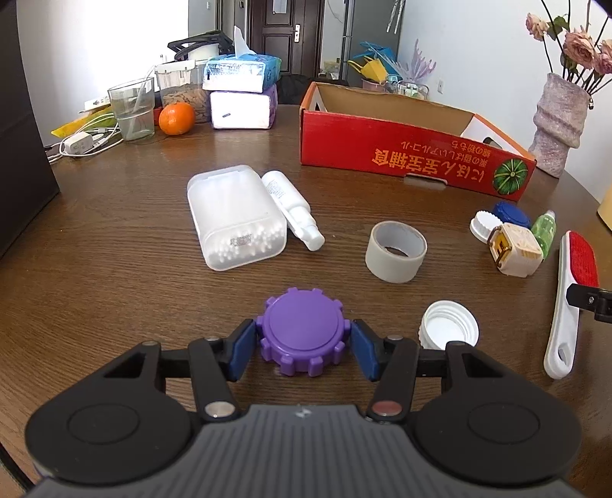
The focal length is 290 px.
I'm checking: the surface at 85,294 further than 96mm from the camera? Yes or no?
yes

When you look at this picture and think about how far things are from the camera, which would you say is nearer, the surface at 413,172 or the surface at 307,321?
the surface at 307,321

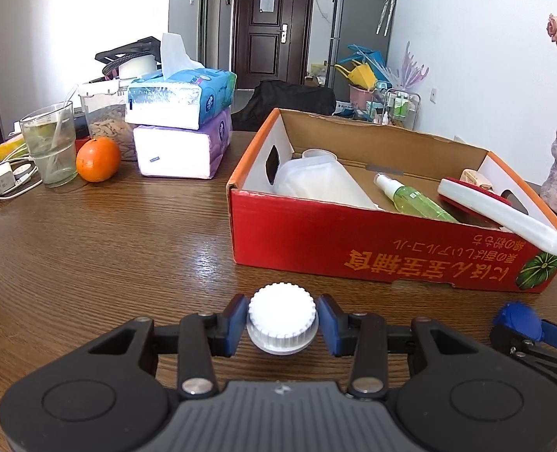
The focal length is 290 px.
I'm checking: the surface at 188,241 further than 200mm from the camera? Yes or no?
yes

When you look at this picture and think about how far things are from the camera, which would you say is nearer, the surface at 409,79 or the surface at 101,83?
the surface at 101,83

